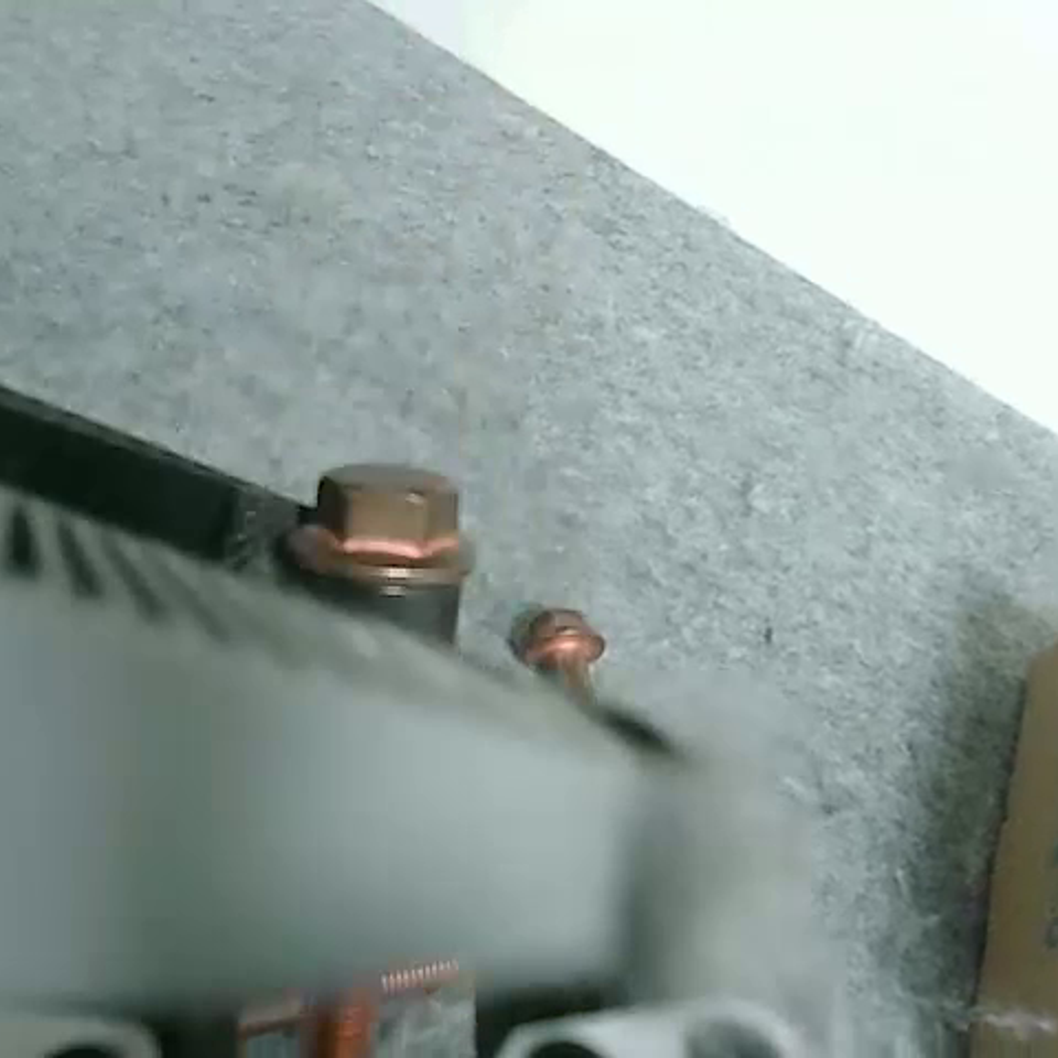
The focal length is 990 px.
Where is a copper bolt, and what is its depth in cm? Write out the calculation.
Pixel: (556, 640)
Edges: (545, 675), (586, 618)
Size in pixels = sqrt((586 - 545)**2 + (675 - 618)**2) = 70 px
Physical size ~ 1.7 cm
Distance from the camera = focal length * physical size / size in pixels = 990 * 1.7 / 70 = 24.0 cm
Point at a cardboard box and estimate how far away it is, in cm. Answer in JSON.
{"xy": [1037, 975], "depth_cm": 20.7}
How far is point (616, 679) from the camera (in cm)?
25.6
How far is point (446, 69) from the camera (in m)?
0.483
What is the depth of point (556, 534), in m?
0.286
